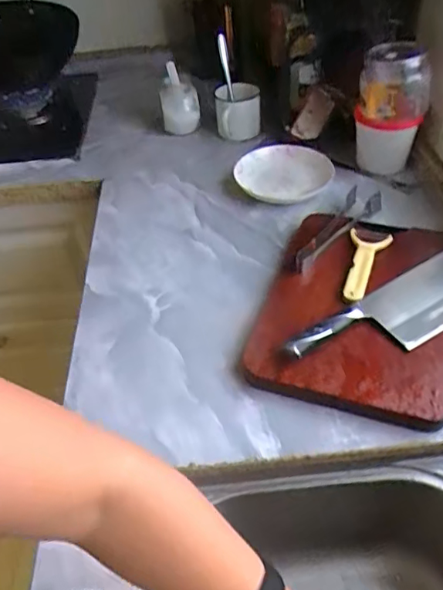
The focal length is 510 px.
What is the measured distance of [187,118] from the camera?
1117 millimetres

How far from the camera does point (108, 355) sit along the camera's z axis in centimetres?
66.5

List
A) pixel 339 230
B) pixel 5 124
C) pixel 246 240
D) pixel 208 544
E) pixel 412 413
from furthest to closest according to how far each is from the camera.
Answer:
pixel 5 124
pixel 246 240
pixel 339 230
pixel 412 413
pixel 208 544

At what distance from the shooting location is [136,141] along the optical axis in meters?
1.135

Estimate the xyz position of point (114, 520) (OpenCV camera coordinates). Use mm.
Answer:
(-71, 149, 339)

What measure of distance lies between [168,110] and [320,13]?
13.83 inches

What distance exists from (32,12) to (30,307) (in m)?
0.928

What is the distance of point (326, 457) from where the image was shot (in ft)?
1.822

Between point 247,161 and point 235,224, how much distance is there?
16.8 centimetres

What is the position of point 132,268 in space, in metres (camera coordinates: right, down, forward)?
(-0.140, -0.043, 0.808)

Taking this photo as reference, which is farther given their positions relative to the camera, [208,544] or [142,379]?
[142,379]

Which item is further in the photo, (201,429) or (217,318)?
(217,318)

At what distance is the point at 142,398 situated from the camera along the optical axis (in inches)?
24.50

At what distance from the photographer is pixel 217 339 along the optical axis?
686 millimetres

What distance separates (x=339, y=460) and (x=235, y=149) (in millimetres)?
700

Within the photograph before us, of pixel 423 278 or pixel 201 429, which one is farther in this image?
pixel 423 278

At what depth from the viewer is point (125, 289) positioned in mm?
772

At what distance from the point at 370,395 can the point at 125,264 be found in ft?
1.417

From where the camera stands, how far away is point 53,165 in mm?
1057

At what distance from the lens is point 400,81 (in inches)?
33.10

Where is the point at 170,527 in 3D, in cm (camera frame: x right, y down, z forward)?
(-3.5, 16.2, 35.6)

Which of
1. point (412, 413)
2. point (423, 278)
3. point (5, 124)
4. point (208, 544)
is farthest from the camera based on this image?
point (5, 124)

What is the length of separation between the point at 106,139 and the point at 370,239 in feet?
2.167
